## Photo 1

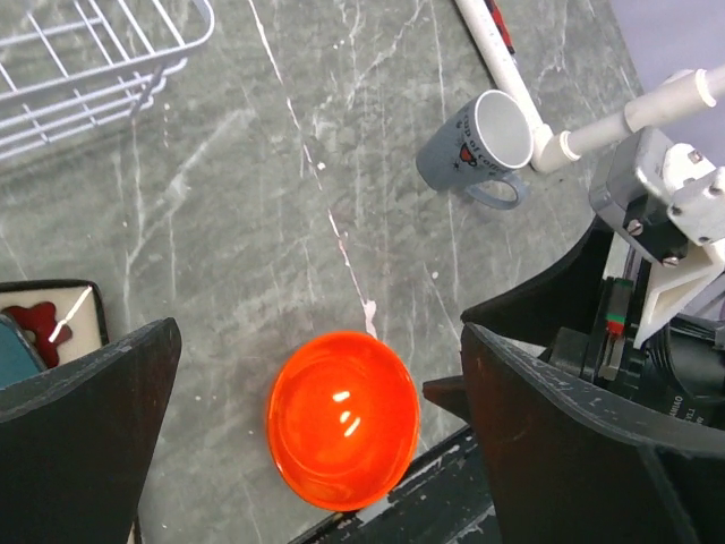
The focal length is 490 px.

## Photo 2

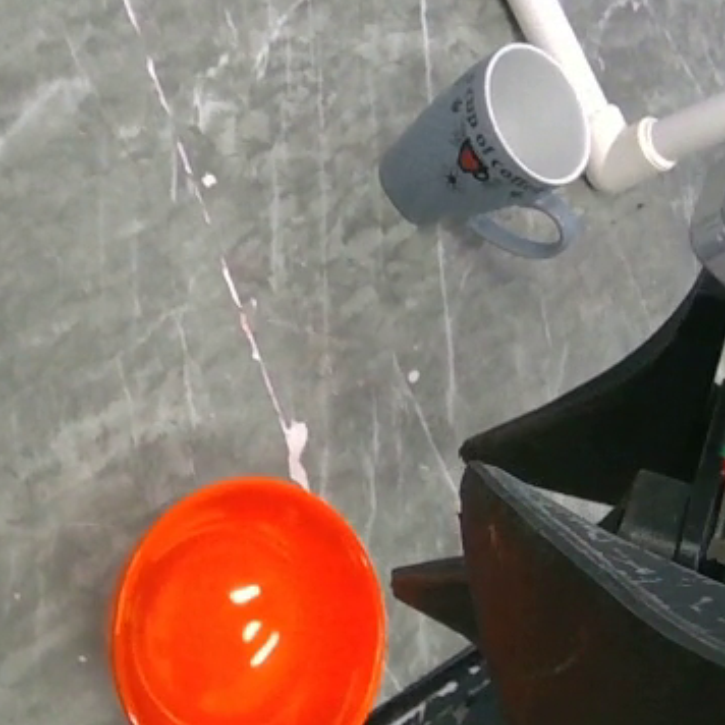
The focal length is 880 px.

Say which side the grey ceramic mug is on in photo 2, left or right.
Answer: right
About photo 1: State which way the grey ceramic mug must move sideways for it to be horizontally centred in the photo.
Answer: left
